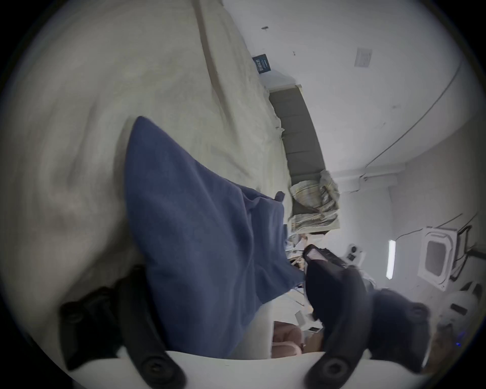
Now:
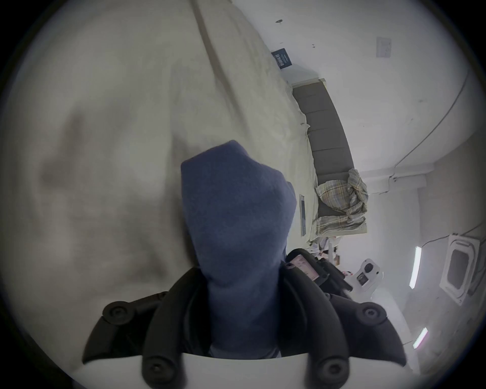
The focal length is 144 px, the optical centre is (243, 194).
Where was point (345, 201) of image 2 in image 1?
[318, 200]
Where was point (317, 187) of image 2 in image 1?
[290, 187]
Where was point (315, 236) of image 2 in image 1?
[291, 233]
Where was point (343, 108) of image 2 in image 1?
[316, 112]
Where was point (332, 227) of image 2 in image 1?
[306, 224]
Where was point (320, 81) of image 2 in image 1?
[296, 87]
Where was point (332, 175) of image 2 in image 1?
[304, 175]
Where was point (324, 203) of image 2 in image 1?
[298, 202]
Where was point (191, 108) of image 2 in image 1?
[195, 117]
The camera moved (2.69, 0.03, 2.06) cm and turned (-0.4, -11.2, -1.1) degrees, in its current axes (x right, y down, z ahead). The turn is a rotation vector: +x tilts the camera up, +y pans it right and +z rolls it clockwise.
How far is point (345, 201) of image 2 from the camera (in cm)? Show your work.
Same point in image 1: (318, 200)
Lens distortion: too large to triangulate
Depth by eye ≈ 65.7 cm
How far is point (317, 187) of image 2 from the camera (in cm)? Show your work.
Same point in image 1: (290, 187)
Lens distortion: too large to triangulate
Depth by eye ≈ 73.5 cm
